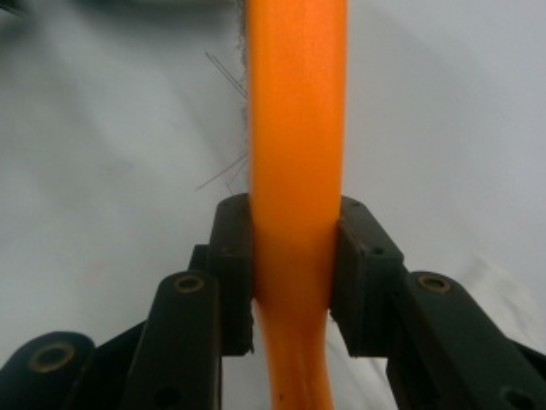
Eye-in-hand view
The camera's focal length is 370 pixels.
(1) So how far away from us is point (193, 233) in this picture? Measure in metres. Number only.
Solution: 0.173
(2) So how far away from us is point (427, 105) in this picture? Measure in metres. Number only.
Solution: 0.177
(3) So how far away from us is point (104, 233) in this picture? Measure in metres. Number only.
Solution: 0.178
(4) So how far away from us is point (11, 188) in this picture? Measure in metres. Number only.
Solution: 0.188
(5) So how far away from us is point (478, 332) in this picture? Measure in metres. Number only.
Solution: 0.060
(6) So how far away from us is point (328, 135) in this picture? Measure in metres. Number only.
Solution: 0.085
